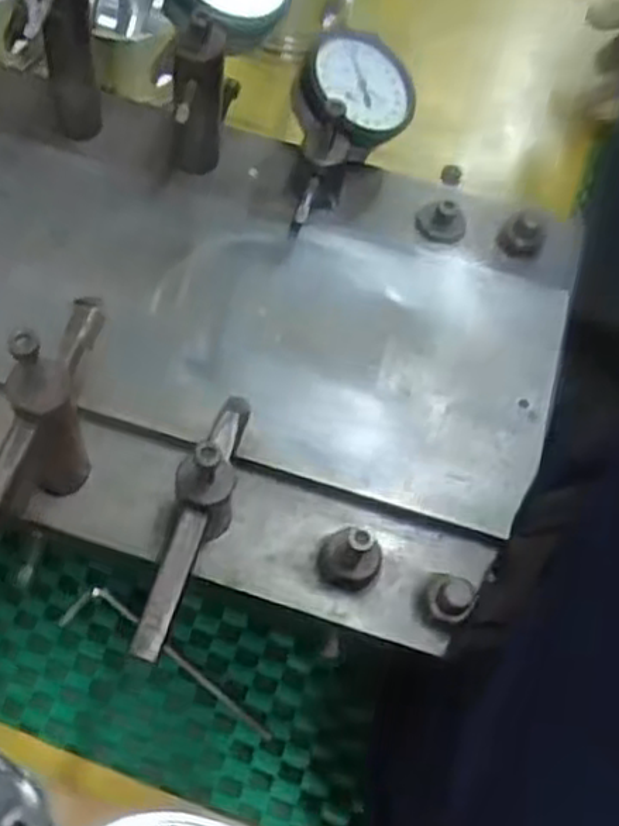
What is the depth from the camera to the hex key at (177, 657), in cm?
48.5
